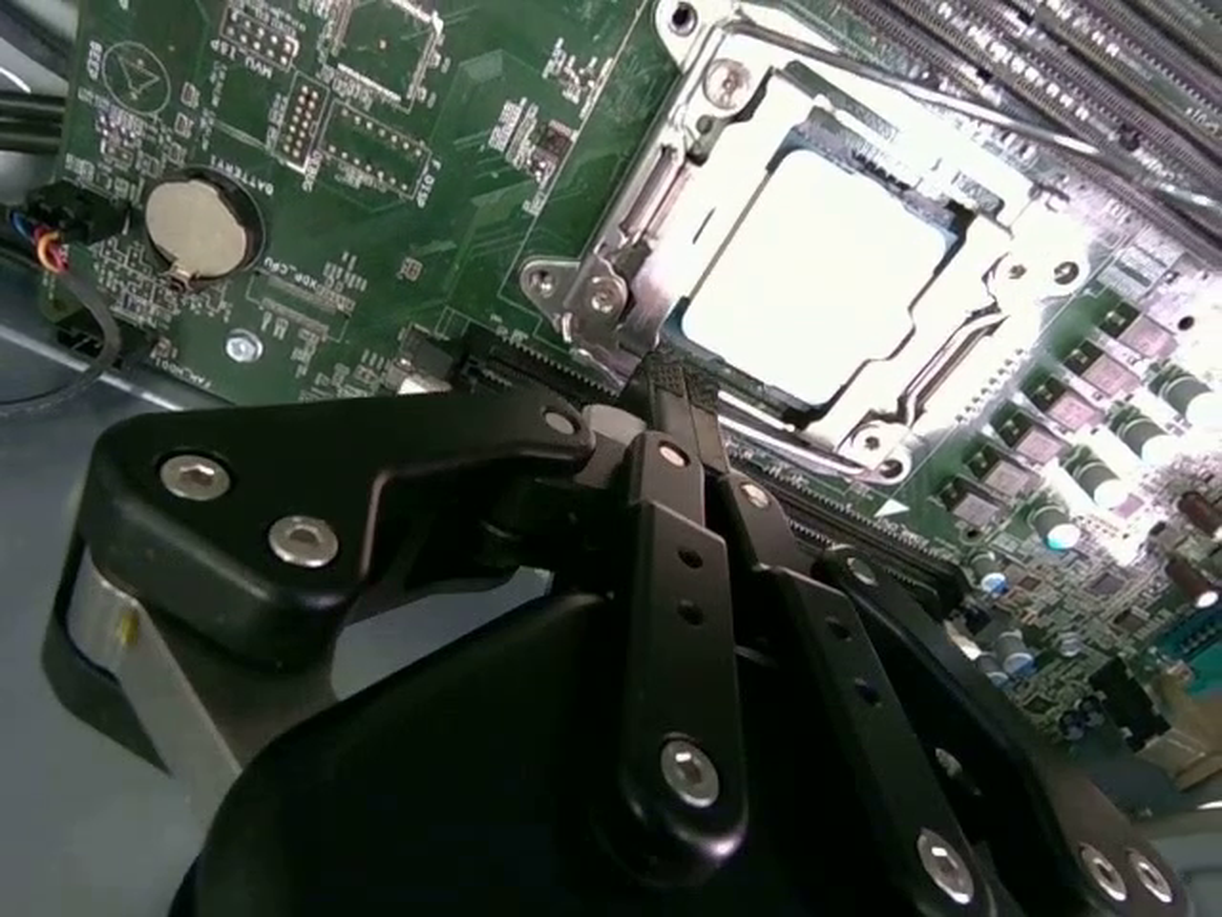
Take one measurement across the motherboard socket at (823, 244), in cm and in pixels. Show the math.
Actual size ≈ 6.0 cm
Opposite edges: (737, 372), (919, 105)
Apparent size = sqrt((919 - 737)^2 + (372 - 105)^2) = 323 px
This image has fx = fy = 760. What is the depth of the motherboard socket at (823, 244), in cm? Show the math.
Distance = focal length * actual size / apparent size = 760 * 6.0 / 323 = 14.1 cm
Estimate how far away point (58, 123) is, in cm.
15.6
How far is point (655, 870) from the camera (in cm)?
5.9
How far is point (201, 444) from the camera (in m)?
0.08
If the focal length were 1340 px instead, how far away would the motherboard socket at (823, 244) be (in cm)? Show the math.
Distance = focal length * actual size / apparent size = 1340 * 6.0 / 323 = 24.9 cm
